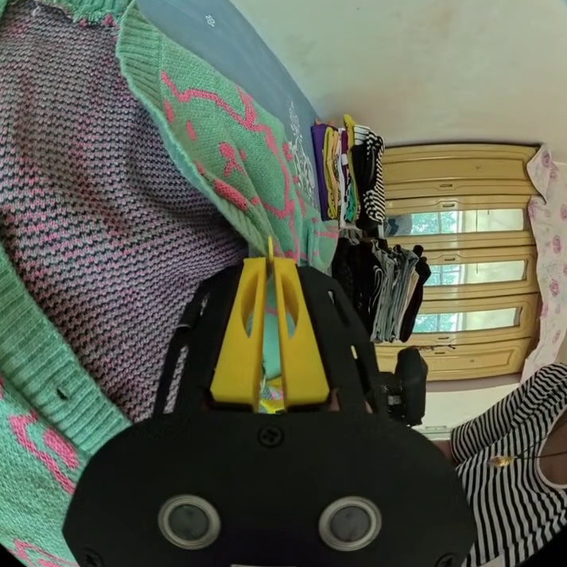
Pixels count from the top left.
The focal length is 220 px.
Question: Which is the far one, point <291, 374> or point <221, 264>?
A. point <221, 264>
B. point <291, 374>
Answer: A. point <221, 264>

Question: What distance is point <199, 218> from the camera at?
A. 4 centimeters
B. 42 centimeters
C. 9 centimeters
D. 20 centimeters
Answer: D. 20 centimeters

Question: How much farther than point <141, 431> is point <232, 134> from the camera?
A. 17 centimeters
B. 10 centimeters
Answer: A. 17 centimeters

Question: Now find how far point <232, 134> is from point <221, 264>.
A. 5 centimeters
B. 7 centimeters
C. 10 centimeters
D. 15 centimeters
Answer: D. 15 centimeters

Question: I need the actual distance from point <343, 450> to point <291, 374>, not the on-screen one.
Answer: 3 centimeters

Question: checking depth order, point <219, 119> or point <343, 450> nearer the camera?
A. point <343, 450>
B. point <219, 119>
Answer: A. point <343, 450>

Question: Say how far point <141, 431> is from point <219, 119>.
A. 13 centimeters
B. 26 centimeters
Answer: B. 26 centimeters

